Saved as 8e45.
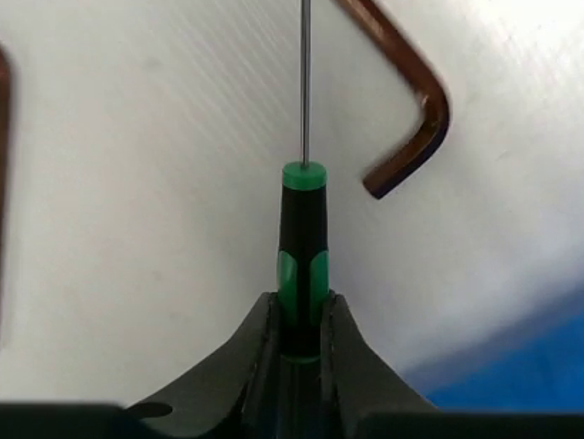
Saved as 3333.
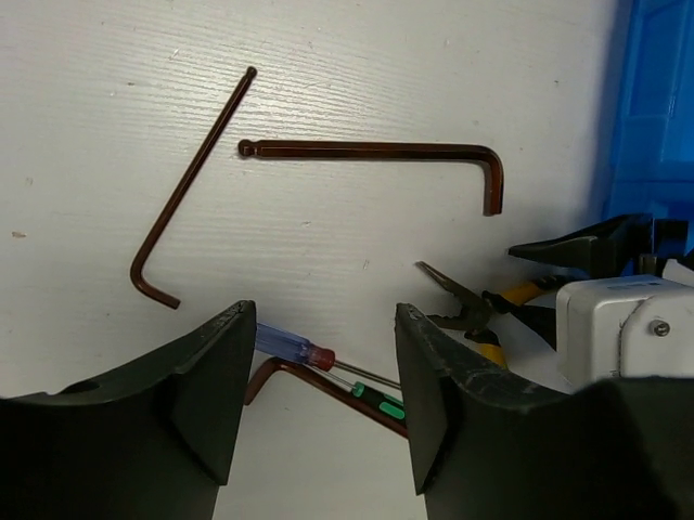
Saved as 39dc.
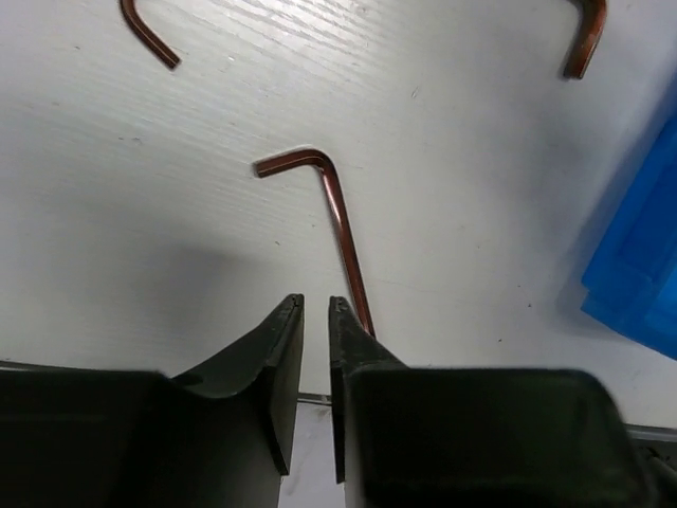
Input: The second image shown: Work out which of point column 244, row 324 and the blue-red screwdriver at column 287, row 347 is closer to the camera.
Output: Point column 244, row 324 is the nearer one.
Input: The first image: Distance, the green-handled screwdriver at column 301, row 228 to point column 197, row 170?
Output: About 12.1 cm.
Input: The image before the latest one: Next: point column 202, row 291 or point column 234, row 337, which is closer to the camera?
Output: The closer one is point column 234, row 337.
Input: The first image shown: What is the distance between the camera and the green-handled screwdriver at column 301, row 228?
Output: 12.8 cm or so.
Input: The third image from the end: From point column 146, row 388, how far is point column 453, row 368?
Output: I get 15.4 cm.
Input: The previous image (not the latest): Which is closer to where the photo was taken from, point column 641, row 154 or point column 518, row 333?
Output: Point column 641, row 154, by the look of it.
